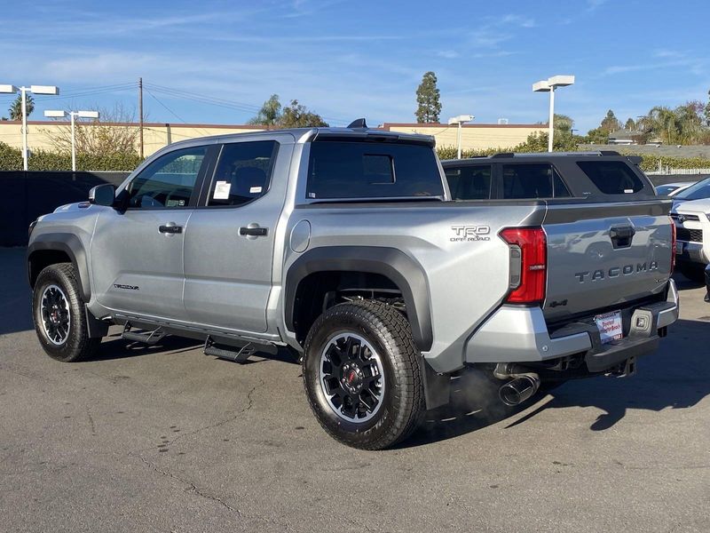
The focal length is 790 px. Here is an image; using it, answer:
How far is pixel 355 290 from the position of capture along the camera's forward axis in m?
5.25

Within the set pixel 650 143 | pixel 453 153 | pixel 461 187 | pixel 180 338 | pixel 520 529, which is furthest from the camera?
pixel 650 143

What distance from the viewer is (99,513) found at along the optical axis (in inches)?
157

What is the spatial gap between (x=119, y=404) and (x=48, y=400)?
0.59 metres

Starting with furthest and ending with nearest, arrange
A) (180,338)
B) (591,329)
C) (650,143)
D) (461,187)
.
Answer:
(650,143)
(461,187)
(180,338)
(591,329)

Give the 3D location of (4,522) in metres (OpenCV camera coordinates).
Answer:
(-1.73, 1.27, 3.88)

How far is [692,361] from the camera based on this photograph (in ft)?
23.4

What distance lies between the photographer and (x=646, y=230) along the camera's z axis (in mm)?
5027

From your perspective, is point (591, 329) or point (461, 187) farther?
point (461, 187)

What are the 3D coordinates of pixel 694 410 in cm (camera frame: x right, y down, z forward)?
(247, 105, 571)

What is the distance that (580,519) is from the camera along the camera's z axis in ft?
12.7

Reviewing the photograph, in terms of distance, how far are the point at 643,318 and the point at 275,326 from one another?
2408mm

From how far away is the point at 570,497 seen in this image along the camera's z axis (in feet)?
13.6

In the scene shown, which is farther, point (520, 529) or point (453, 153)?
point (453, 153)

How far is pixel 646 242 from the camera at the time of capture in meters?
5.04

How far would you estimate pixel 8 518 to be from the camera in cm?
393

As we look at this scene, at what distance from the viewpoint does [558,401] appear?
19.6ft

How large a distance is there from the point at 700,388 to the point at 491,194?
15.6ft

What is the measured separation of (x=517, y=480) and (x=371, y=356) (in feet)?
3.69

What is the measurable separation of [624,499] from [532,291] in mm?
1182

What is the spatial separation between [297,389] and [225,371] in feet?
3.02

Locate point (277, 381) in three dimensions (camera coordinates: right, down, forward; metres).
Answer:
(-0.65, 0.97, 6.61)

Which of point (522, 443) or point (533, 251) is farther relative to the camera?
point (522, 443)
